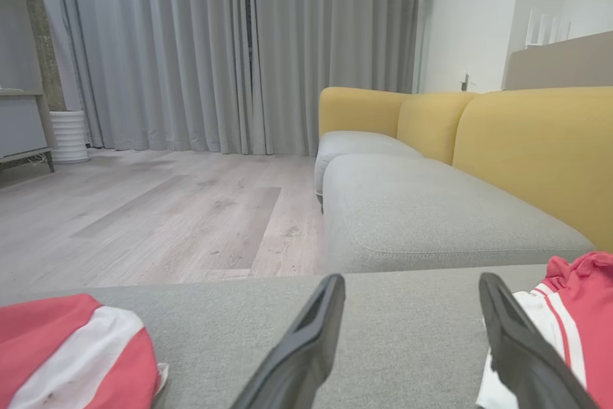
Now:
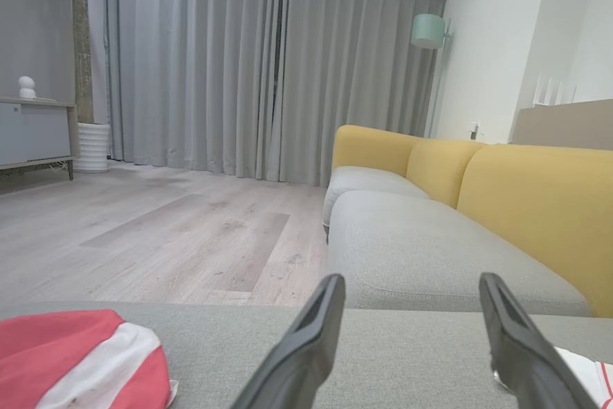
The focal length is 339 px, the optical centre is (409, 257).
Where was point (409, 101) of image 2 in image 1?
[394, 56]
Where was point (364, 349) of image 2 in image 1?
[370, 313]
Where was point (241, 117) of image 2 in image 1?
[219, 90]
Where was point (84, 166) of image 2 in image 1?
[64, 157]
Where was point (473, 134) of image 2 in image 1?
[464, 85]
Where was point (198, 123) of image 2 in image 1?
[174, 100]
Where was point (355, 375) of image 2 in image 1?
[362, 340]
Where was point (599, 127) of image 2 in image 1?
[598, 63]
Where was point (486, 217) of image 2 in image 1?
[483, 171]
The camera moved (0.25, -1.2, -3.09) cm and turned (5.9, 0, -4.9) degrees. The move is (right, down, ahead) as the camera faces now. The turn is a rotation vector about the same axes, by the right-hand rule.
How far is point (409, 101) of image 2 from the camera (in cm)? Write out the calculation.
In image 1: (394, 56)
Lens distortion: small
Without the rotation = (394, 56) rotated by (-5.9, 0, 4.9) degrees = (410, 100)
Disparity in x = 410 - 409 = 1 px, too small to triangulate
Depth by eye ≈ 351.3 cm
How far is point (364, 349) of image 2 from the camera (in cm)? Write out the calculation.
In image 1: (370, 313)
Lens distortion: small
Without the rotation = (370, 313) rotated by (-5.9, 0, 4.9) degrees = (363, 346)
Disparity in y = 346 - 349 = -3 px, too small to triangulate
Depth by eye ≈ 35.1 cm
